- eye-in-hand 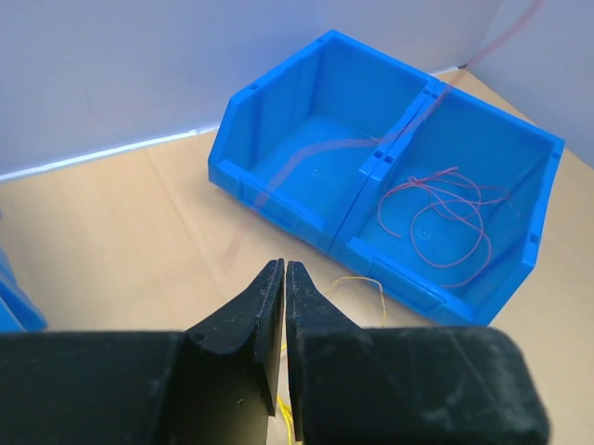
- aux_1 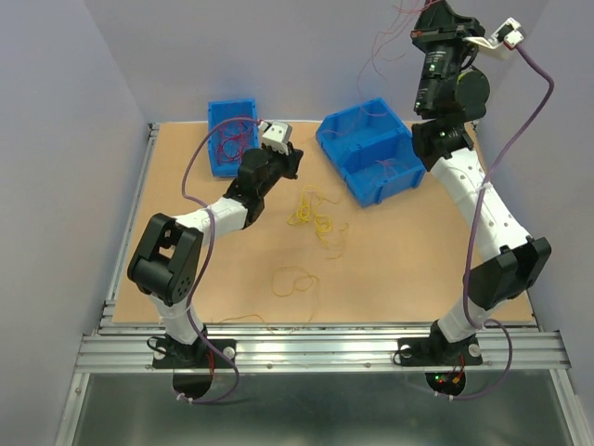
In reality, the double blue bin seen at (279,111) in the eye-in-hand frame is 11.8 in wide.
